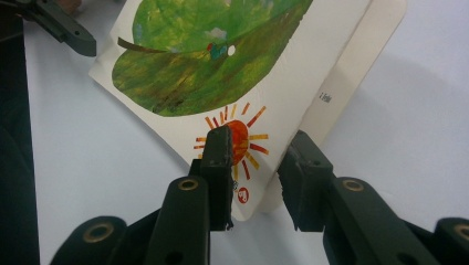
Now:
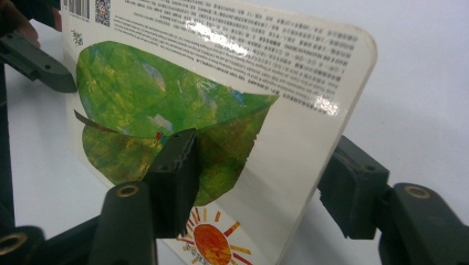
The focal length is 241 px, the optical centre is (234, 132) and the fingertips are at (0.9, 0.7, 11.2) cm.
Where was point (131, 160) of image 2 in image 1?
[170, 76]
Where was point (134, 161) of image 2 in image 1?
[173, 76]
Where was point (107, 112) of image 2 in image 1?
[161, 35]
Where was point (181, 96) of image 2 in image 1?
[243, 6]
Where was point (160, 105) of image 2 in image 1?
[221, 19]
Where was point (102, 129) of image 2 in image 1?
[147, 52]
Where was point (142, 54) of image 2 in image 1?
out of view
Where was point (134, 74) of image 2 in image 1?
out of view
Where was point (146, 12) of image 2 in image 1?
out of view
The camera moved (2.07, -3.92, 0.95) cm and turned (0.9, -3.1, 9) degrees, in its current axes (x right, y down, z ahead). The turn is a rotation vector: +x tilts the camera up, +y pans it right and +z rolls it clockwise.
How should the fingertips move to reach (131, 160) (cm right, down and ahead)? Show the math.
Match in image 1: (170, 76)
Lens distortion: small
Corrected for the turn = (170, 76) rotated by (-0.9, 3.1, -9) degrees = (176, 90)
Parallax in y = 90 − 160 = -70 px
Pixels from centre = 90 − 132 = -42 px
Depth = (focal length × move down − pixels from centre × move ahead) / parallax = (241 × (-3.92) − (-42) × 0.95) / (-70) = (-944.72 − (-39.9)) / (-70) = -904.82 / (-70) = 12.9 cm
Right of the camera = (x − centre x) × depth / focal length = (131 − 234) × 12.9 / 241 = -5.5 cm
Down from the camera = (y − centre y) × depth / focal length = (160 − 132) × 12.9 / 241 = 1.5 cm
From the fingertips = (right, down, depth) − fingertips = (-5.5, 1.5, 12.9) − (0.9, 0.7, 11.2) = (-6.4, 0.8, 1.7) cm
Between the fingers? no
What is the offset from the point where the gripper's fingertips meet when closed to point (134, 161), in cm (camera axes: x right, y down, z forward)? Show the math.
Match in image 1: (173, 76)
Lens distortion: small
Corrected for the turn = (173, 76) rotated by (-0.9, 3.1, -9) degrees = (179, 90)
Parallax in y = 90 − 161 = -71 px
Pixels from centre = 90 − 132 = -42 px
Depth = (focal length × move down − pixels from centre × move ahead) / parallax = (241 × (-3.92) − (-42) × 0.95) / (-71) = (-944.72 − (-39.9)) / (-71) = -904.82 / (-71) = 12.7 cm
Right of the camera = (x − centre x) × depth / focal length = (134 − 234) × 12.7 / 241 = -5.3 cm
Down from the camera = (y − centre y) × depth / focal length = (161 − 132) × 12.7 / 241 = 1.5 cm
From the fingertips = (right, down, depth) − fingertips = (-5.3, 1.5, 12.7) − (0.9, 0.7, 11.2) = (-6.2, 0.8, 1.5) cm
Between the fingers? no
